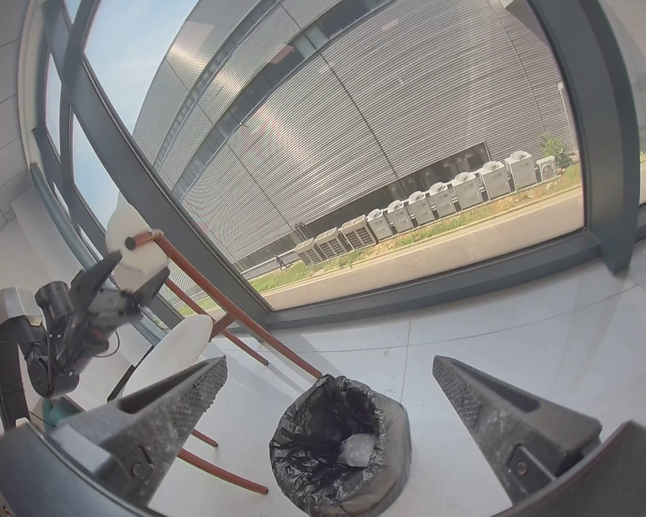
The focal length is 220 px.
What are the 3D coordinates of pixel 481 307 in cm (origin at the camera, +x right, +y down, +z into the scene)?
(48.0, 15.1, 55.8)

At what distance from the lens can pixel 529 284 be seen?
0.49 meters

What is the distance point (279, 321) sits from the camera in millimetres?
1086

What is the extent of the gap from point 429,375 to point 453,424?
150 millimetres

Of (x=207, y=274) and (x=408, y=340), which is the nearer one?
(x=408, y=340)

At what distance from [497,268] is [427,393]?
1.398 ft

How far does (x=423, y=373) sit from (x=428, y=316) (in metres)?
0.19

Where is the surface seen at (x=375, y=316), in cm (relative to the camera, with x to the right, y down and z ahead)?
(19.5, 21.7, 79.0)

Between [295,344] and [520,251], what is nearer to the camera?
[520,251]

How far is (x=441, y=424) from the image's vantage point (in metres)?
0.39

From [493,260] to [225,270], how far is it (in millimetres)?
1152

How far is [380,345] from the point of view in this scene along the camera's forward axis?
685mm

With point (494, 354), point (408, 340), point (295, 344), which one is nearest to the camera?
point (494, 354)

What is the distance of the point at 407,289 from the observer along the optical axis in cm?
73.4

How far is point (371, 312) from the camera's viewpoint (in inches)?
30.96

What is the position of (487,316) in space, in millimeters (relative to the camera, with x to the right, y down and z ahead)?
(478, 172, 524)

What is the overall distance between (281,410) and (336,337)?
0.35 metres

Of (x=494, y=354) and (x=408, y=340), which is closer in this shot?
(x=494, y=354)

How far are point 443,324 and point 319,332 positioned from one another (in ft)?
1.68

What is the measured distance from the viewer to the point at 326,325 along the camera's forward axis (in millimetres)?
924

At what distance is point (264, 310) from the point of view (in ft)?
3.94

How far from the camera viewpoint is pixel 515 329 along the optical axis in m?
0.44

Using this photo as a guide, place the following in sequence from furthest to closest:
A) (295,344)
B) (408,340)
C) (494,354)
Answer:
(295,344) → (408,340) → (494,354)
